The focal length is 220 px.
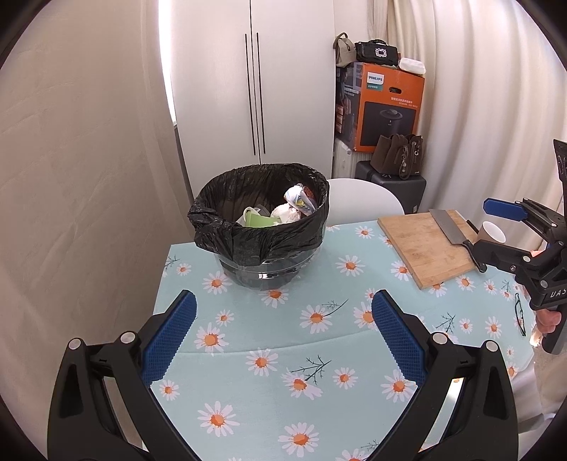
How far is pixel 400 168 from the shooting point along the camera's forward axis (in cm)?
99.5

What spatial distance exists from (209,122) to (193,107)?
148mm

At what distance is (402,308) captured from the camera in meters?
0.384

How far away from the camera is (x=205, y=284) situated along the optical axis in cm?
45.3

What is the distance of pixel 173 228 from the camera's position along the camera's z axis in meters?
1.024

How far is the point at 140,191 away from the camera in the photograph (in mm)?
724

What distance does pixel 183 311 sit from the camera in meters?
0.094

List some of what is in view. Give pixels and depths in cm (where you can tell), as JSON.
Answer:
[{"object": "black bag", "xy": [260, 234], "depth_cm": 30.6}, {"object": "wooden cutting board", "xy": [425, 245], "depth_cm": 49.5}, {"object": "paper cup", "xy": [493, 232]}, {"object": "white chair", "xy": [361, 202], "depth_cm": 65.6}, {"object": "cleaver", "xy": [452, 227], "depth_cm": 53.7}, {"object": "daisy-print table", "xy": [284, 355], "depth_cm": 33.3}]

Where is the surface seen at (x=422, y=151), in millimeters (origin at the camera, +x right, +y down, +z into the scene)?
(797, -450, 998)

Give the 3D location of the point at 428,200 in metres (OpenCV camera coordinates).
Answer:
(0.878, -0.180, 1.102)

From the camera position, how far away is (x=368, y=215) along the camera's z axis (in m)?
0.654

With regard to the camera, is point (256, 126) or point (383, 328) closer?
point (383, 328)

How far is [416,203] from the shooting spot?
44.87 inches

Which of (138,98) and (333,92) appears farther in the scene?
(333,92)

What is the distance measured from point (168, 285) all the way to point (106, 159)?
45.6cm

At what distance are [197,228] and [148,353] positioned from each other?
266 millimetres

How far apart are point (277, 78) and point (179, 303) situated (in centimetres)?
132.1

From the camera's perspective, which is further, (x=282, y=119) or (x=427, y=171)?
(x=282, y=119)
